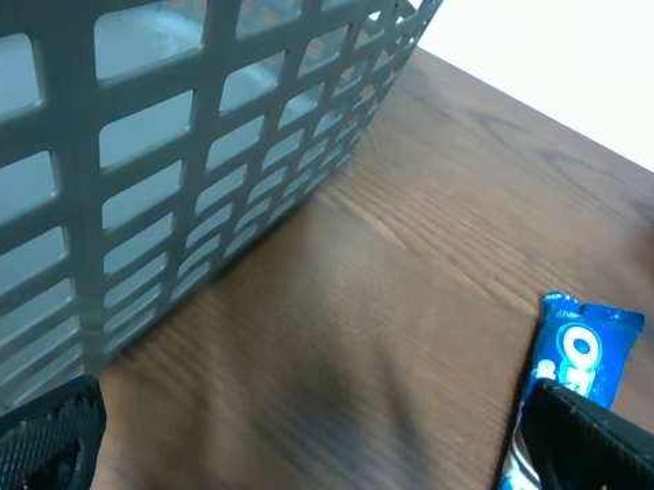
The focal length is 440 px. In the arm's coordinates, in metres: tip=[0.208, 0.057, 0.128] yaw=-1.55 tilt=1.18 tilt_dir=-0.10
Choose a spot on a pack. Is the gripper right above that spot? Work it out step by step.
Pack: pixel (581, 357)
Where the gripper would land: below the image
Gap right in the image ≈ 0.208 m
Gap up in the image ≈ 0.091 m
Image right, in the arm's axes = (cos(yaw), sin(yaw)) = (cos(-1.55), sin(-1.55)) = (0.021, -1.000)
Image up, in the arm's axes = (-sin(yaw), cos(yaw)) = (1.000, 0.021)
Move = gap right × image right + gap up × image up = 0.208 × (0.021, -1.000) + 0.091 × (1.000, 0.021) = (0.095, -0.206) m
Target = tip + move = (0.208, 0.057) + (0.095, -0.206) = (0.303, -0.149) m
Length of the move = √(0.095² + (-0.206)²) = 0.227 m
Lined up (within 0.02 m)? 0.227 ≥ 0.02, so no
